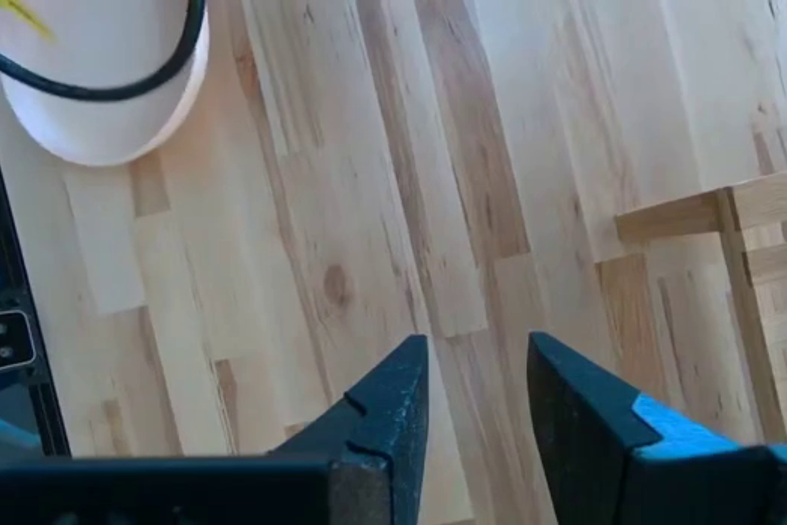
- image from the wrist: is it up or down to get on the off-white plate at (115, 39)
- up
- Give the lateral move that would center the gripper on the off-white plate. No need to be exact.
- left: 27 centimeters
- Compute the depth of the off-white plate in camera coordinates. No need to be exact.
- 39 centimeters
